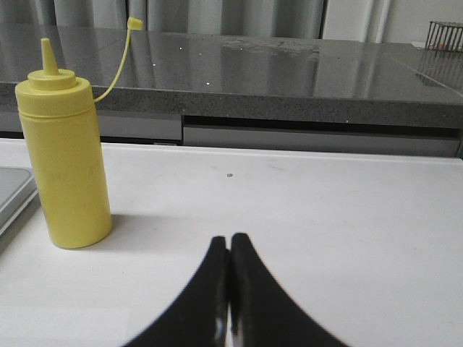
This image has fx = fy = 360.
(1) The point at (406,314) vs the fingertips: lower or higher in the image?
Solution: lower
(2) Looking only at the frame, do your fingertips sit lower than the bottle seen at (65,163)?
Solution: yes
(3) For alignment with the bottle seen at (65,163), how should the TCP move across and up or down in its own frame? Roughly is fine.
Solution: left by 15 centimetres / down by 4 centimetres
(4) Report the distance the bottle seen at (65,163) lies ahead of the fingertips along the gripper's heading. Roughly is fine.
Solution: around 20 centimetres
